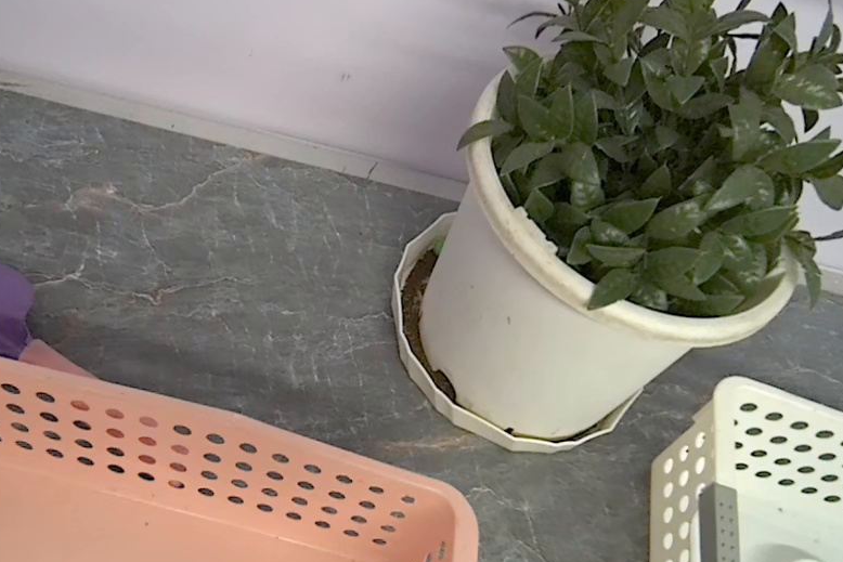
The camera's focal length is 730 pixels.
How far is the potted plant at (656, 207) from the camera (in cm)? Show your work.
Actual size ≈ 16.9 cm
Edge pixels: (471, 126), (818, 278)
Size in the image = √((818 − 471)² + (278 − 126)²) = 379 px
Distance from the camera = focal length × actual size ÷ size in the image = 730 × 16.9 ÷ 379 = 32.6 cm
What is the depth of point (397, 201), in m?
0.511
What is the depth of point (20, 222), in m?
0.439
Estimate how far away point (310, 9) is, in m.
0.463
